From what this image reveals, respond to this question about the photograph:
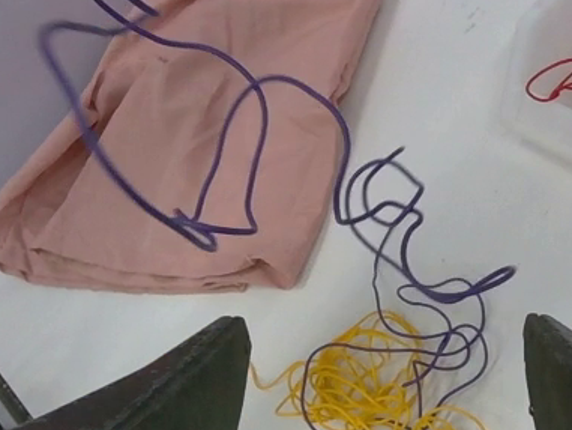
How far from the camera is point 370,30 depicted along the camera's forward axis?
0.550 meters

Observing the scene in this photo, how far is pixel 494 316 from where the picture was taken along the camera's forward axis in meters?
0.370

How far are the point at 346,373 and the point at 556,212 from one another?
6.52 inches

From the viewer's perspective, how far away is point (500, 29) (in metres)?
0.484

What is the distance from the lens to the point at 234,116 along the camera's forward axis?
583 millimetres

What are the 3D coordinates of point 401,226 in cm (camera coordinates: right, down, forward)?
(8.0, 0.8, 44.0)

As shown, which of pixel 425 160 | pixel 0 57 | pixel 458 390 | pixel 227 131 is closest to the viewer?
pixel 458 390

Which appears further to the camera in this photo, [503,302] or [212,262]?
[212,262]

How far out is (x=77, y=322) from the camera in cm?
57.2

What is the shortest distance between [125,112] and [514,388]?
451 mm

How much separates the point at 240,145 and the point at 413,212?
0.182 m

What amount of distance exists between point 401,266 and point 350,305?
0.141 feet

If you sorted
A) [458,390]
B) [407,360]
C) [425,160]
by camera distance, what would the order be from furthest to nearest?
[425,160] > [407,360] > [458,390]

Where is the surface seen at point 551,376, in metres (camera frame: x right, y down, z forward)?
(0.050, 0.030, 0.115)

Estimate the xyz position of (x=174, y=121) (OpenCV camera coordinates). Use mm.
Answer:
(-95, -83, 606)

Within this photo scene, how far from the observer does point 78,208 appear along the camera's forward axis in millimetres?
622

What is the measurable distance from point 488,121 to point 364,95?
4.56 inches

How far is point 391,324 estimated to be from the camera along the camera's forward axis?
40.6 cm

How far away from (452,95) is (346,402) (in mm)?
237

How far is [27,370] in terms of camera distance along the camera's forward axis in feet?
1.888

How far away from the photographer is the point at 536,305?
0.359 meters

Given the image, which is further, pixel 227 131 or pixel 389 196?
pixel 227 131

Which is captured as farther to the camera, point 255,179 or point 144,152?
point 144,152
